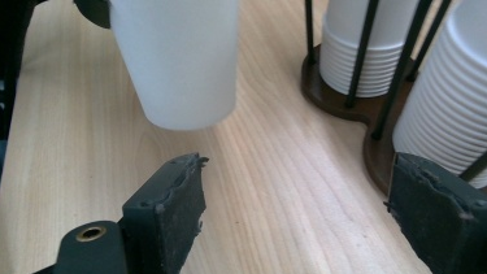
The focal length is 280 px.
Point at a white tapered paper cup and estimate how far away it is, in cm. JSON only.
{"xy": [175, 34], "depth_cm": 12.3}
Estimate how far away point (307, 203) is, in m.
0.208
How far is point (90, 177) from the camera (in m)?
0.237
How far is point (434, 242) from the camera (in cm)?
7.6
